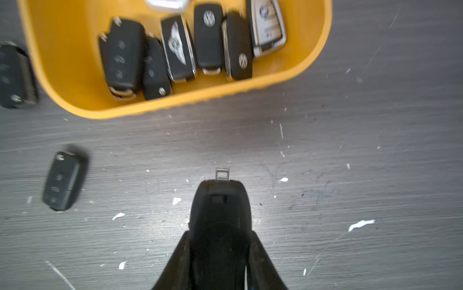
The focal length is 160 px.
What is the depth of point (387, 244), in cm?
20.4
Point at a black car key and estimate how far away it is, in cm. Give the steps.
Location: (208, 12)
Endpoints: (194, 39), (222, 39)
Apparent span = 222 - 194 = 28 px
Actual span ≈ 3.0 cm
Depth = focal length · actual span / apparent span = 160 · 3.0 / 28 = 17.1 cm
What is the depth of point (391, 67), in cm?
19.3
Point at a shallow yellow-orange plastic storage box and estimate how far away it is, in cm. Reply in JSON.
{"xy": [63, 25], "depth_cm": 15.5}
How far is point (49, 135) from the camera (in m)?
0.204
